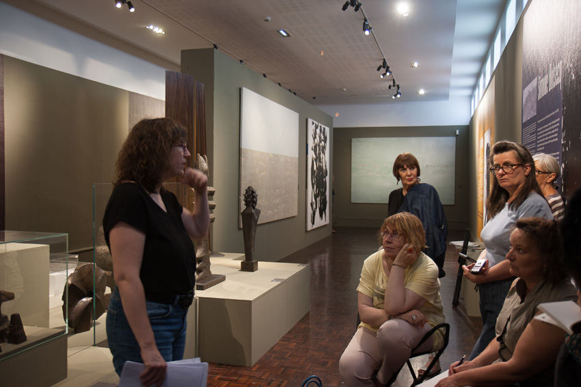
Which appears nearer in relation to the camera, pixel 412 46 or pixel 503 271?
pixel 503 271

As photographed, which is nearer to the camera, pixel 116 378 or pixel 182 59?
pixel 116 378

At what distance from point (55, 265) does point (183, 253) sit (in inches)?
41.6

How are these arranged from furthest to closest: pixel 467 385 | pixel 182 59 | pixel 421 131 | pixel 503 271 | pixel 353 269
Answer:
pixel 421 131, pixel 353 269, pixel 182 59, pixel 503 271, pixel 467 385

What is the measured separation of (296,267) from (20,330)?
3.34 m

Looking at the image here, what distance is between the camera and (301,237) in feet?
33.6

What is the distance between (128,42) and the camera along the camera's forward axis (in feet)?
26.7

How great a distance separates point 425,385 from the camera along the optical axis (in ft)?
6.48

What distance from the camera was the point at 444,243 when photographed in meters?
3.64

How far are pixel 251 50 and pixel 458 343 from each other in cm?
647

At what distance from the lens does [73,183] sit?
7.04 meters

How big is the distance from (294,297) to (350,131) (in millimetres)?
11542

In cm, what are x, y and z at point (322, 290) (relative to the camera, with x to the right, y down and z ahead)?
(43, 129, 636)

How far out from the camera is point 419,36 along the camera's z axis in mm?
8148

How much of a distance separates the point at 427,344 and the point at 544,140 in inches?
69.3

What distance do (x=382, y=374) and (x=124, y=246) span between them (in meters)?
1.52

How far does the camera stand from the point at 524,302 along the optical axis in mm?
1780

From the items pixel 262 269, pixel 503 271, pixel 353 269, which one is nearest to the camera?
pixel 503 271

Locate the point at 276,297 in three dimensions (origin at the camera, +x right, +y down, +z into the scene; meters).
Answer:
(-0.13, 0.93, 4.28)

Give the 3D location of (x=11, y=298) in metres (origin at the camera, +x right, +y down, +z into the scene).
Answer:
(-1.17, 0.44, 1.99)

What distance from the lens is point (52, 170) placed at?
21.9 feet

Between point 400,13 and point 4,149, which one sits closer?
point 4,149

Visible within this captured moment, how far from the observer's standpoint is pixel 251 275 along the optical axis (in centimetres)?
479
